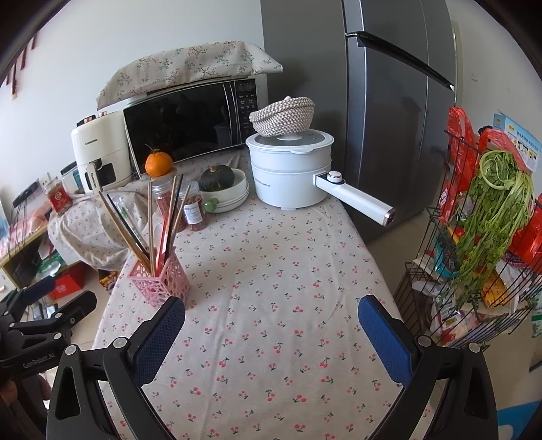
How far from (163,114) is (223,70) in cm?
23.2

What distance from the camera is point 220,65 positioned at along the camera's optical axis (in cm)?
46.1

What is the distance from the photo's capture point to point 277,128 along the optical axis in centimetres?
46.0

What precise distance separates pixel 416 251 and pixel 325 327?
77.8cm

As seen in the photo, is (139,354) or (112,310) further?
(112,310)

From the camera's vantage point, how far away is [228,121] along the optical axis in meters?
0.611

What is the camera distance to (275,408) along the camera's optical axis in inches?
8.32

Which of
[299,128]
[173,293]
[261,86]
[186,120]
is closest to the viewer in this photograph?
[173,293]

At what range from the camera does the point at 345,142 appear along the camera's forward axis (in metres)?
0.575

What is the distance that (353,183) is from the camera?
615mm

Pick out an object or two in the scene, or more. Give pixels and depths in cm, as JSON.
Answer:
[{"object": "holder", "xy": [159, 283], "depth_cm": 29.0}]

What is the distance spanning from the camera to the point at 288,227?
1.681ft

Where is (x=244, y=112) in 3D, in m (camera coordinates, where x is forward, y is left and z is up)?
(0.610, 0.094, 0.423)

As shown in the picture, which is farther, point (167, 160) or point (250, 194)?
point (250, 194)

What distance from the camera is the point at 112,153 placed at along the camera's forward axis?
1.733 feet

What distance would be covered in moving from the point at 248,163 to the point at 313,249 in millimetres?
495

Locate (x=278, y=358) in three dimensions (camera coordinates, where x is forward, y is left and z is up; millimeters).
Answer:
(275, -8, -179)

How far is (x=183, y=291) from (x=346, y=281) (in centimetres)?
30.9
